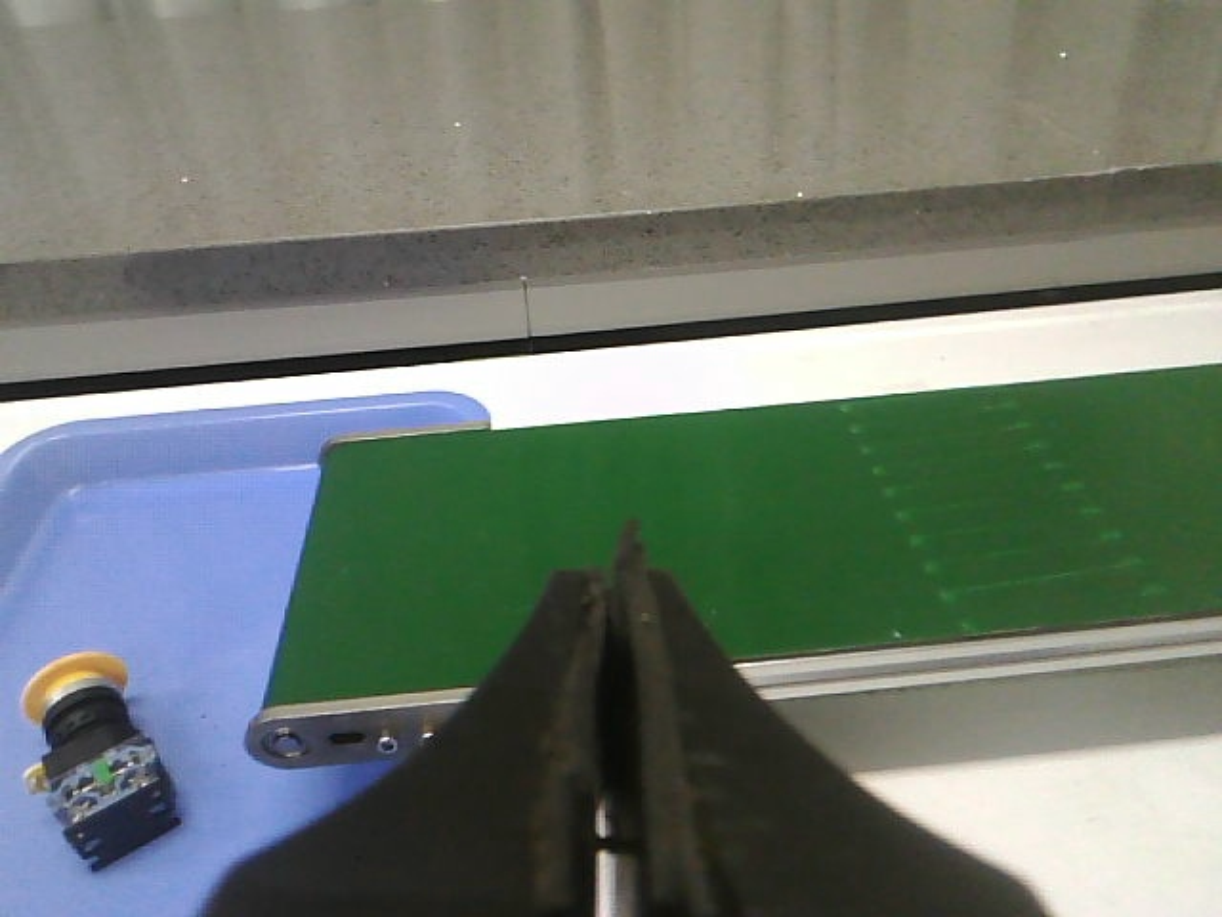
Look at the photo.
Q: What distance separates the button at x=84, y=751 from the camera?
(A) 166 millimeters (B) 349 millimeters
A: B
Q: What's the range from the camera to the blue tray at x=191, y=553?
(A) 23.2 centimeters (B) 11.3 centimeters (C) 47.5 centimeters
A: C
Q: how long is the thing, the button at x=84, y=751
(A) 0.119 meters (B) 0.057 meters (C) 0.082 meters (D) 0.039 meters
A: C
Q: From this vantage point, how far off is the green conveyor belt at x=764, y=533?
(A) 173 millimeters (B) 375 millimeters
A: B
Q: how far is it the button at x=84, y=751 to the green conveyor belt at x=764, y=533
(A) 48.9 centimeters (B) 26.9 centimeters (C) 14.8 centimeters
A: B
